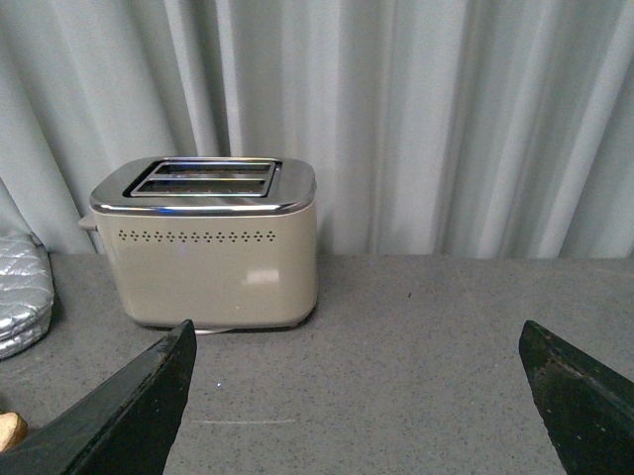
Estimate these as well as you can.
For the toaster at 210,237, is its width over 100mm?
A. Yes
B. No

A

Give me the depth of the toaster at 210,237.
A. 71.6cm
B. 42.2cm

B

